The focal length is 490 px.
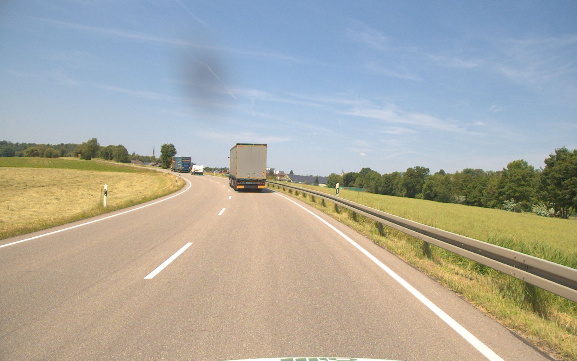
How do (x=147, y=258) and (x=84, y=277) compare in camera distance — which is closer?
(x=84, y=277)

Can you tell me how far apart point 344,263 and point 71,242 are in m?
6.51

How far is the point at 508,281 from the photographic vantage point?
645cm

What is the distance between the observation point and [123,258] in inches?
356

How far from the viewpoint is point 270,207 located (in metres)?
23.4

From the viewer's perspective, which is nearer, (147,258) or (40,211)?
(147,258)

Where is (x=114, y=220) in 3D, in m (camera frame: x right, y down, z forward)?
(-5.98, 1.39, 16.27)

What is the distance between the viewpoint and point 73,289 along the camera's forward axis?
6560mm

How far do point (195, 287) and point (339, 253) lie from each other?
12.4 ft

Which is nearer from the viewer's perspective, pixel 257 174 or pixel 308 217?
pixel 308 217

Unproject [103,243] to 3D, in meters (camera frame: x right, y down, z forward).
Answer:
(-4.32, 1.42, 11.02)

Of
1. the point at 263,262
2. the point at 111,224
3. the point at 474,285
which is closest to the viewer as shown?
the point at 474,285

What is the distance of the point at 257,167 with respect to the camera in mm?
40280

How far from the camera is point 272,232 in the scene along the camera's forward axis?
44.0 feet

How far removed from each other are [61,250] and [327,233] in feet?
21.5

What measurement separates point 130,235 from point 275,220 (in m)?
5.74

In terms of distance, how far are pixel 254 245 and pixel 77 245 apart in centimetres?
384

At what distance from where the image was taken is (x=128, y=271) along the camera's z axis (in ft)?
25.7

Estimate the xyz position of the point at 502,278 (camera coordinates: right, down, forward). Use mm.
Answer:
(2835, 1303, 6558)

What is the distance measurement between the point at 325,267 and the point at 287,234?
4.73m

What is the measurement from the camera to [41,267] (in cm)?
802

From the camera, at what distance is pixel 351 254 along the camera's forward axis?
9.70 meters

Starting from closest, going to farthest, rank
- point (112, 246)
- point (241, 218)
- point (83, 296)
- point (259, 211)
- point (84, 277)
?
point (83, 296), point (84, 277), point (112, 246), point (241, 218), point (259, 211)
